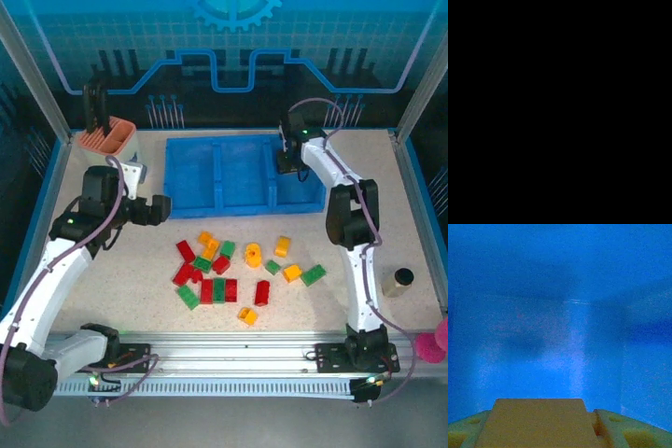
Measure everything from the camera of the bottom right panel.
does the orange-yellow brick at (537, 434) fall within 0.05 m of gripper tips Yes
